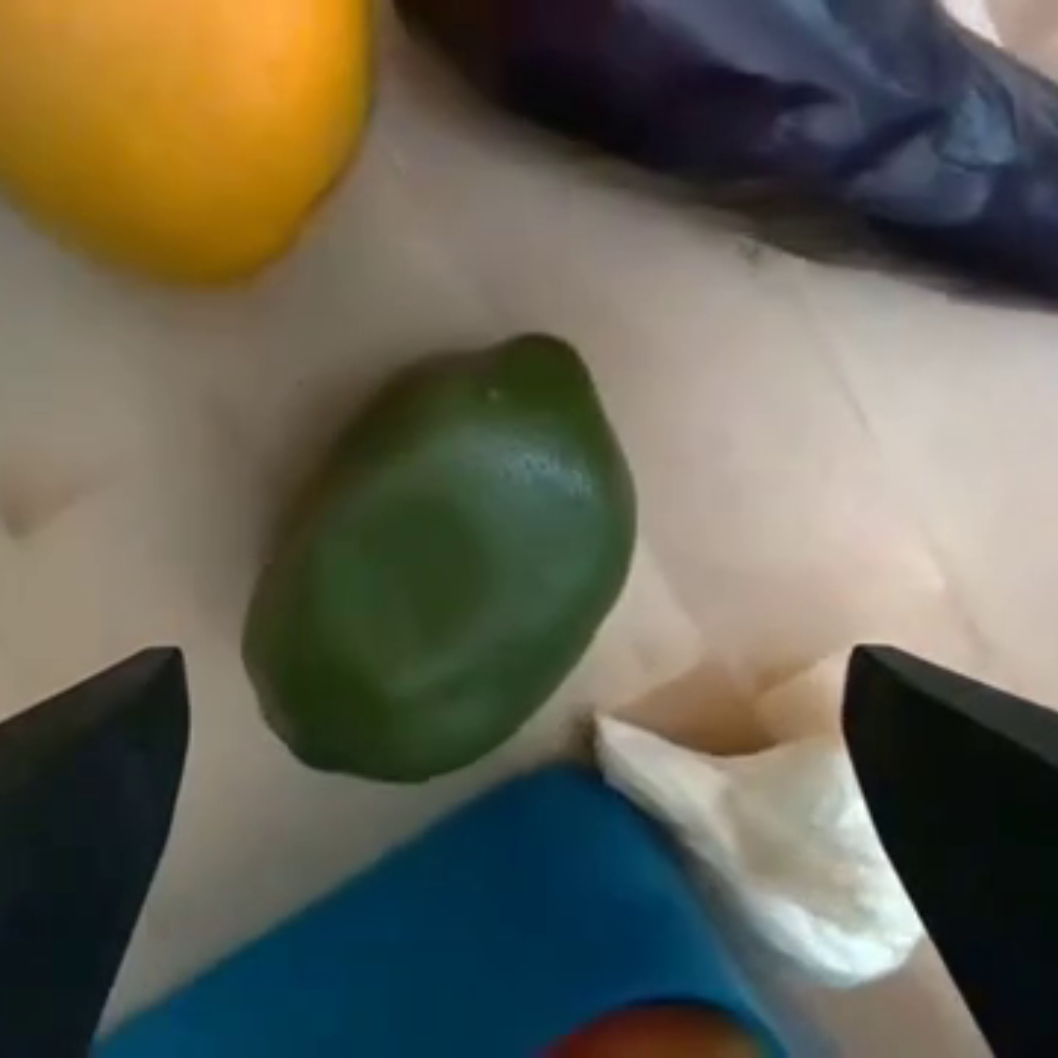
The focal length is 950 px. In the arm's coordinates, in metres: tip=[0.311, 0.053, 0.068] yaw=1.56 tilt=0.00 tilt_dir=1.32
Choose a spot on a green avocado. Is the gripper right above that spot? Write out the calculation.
Green avocado: at (451, 559)
Spot straight below the gripper: (494, 588)
Error right in the picture ≈ -0.006 m
Error up in the picture ≈ 0.004 m
Picture right, in the arm's axes = (cos(yaw), sin(yaw)) = (cos(1.56), sin(1.56)) = (0.011, 1.000)
Picture up, in the arm's axes = (-sin(yaw), cos(yaw)) = (-1.000, 0.011)
Move = error right × picture right + error up × picture up = -0.006 × (0.011, 1.000) + 0.004 × (-1.000, 0.011) = (-0.004, -0.006) m
New position = tip + move = (0.311, 0.053) + (-0.004, -0.006) = (0.307, 0.047) m
Distance to move = √((-0.004)² + (-0.006)²) = 0.007 m
Lined up (within 0.02 m)? 0.007 < 0.02, so yes
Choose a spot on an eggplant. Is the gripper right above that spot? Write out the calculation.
Eggplant: at (850, 104)
Spot straight below the gripper: (494, 588)
Error right in the picture ≈ 0.045 m
Error up in the picture ≈ 0.065 m
Picture right, in the arm's axes = (cos(yaw), sin(yaw)) = (cos(1.56), sin(1.56)) = (0.011, 1.000)
Picture up, in the arm's axes = (-sin(yaw), cos(yaw)) = (-1.000, 0.011)
Move = error right × picture right + error up × picture up = 0.045 × (0.011, 1.000) + 0.065 × (-1.000, 0.011) = (-0.065, 0.046) m
New position = tip + move = (0.311, 0.053) + (-0.065, 0.046) = (0.246, 0.099) m
Distance to move = √((-0.065)² + 0.046²) = 0.080 m
Lined up (within 0.02 m)? 0.080 ≥ 0.02, so no
